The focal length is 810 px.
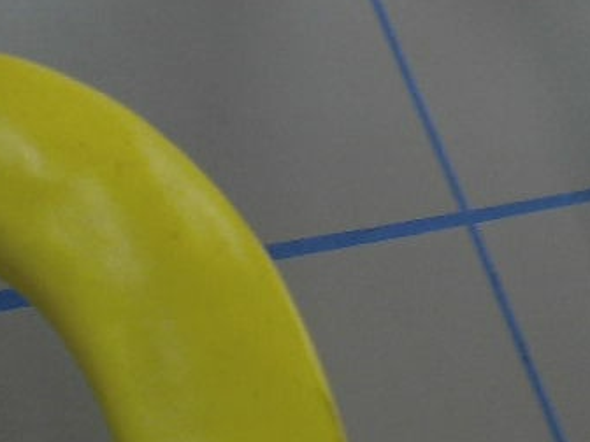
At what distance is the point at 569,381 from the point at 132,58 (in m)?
0.273

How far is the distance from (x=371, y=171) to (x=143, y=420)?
348mm

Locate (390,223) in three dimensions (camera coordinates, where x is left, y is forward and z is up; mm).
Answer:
(-48, 421, -2)

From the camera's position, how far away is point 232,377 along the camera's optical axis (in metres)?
0.090

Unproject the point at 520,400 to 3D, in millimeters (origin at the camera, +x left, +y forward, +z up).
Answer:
(-108, 405, -87)

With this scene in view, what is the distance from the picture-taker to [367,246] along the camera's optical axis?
41.1 cm

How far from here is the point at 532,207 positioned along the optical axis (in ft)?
1.496

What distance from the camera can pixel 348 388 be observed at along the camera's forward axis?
0.376 m

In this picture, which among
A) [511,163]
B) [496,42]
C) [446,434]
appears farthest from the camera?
[496,42]

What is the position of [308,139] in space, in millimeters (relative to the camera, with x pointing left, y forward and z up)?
(-6, 426, 42)

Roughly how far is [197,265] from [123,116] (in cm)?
2.5

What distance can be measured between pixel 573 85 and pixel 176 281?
17.96 inches

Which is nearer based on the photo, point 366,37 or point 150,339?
point 150,339

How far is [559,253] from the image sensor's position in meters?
0.450

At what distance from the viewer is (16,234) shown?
96 mm

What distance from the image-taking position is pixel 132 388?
91mm

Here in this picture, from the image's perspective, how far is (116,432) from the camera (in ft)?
0.313

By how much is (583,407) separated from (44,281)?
1.230 ft

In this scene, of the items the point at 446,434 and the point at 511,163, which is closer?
the point at 446,434

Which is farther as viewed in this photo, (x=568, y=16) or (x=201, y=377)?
(x=568, y=16)

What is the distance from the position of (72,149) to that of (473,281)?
0.348m

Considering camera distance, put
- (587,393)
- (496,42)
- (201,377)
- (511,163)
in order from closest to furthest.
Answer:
(201,377)
(587,393)
(511,163)
(496,42)

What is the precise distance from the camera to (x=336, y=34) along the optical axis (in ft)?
1.510
